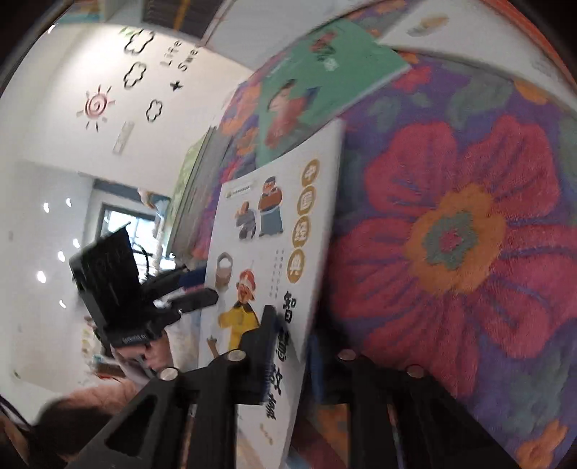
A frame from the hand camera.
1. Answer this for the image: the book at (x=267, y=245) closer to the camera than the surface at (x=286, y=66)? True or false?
True.
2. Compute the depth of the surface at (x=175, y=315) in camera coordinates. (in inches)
Roughly 7.5 inches.
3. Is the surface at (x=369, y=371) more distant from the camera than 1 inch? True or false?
True.
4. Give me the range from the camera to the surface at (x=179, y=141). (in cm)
Roughly 135.8 centimeters.
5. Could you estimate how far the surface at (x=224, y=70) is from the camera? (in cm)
Roughly 129.9 centimeters.
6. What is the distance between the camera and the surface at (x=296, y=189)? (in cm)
Roughly 13.5 centimeters.
